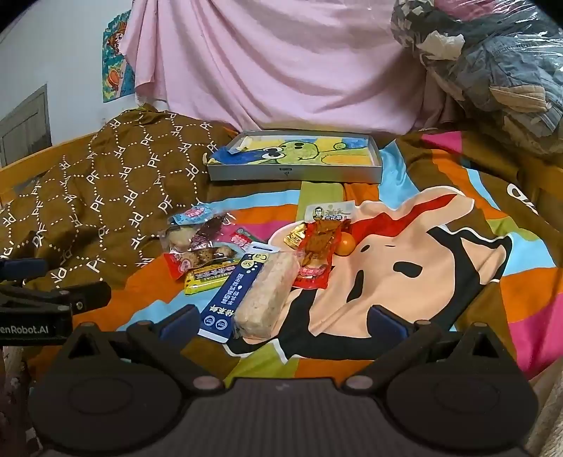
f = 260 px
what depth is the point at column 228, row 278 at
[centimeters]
around 32 centimetres
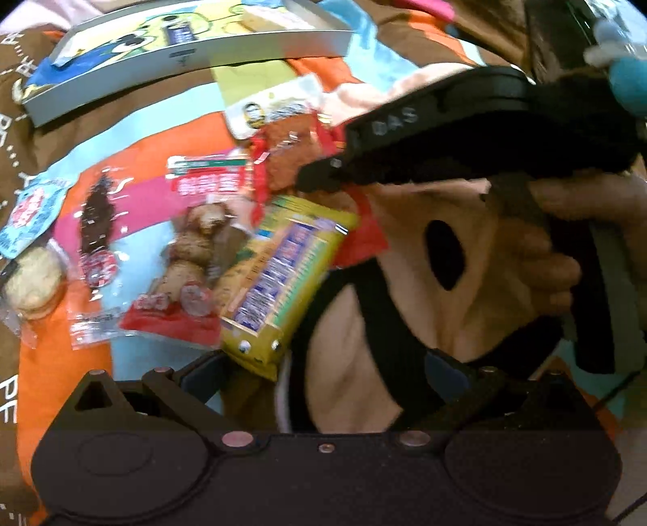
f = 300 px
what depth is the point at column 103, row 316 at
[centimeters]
around 15 centimetres
